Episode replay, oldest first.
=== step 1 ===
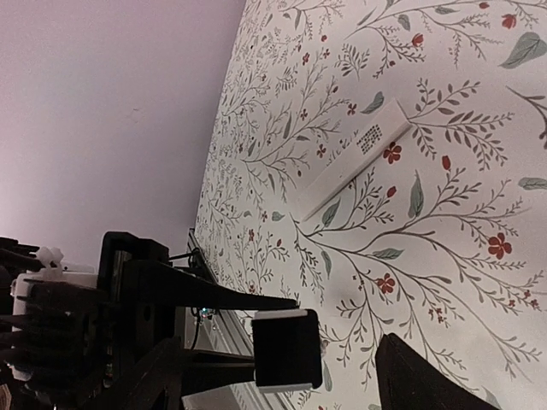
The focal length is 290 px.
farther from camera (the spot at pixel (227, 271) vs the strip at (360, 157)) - The spot at pixel (227, 271).
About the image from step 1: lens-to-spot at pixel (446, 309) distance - 0.148 m.
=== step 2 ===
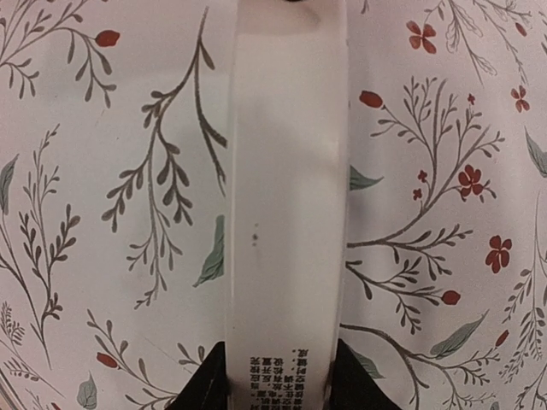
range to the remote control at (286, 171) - 0.066 m.
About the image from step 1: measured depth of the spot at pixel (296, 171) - 0.324 m.
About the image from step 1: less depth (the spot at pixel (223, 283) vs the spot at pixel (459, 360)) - The spot at pixel (459, 360).
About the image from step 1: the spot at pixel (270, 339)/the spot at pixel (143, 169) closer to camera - The spot at pixel (270, 339).
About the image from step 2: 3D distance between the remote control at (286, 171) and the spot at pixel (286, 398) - 0.064 m.
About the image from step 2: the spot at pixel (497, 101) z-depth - 0.091 m.
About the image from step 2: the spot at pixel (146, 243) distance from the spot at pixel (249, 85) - 0.065 m.
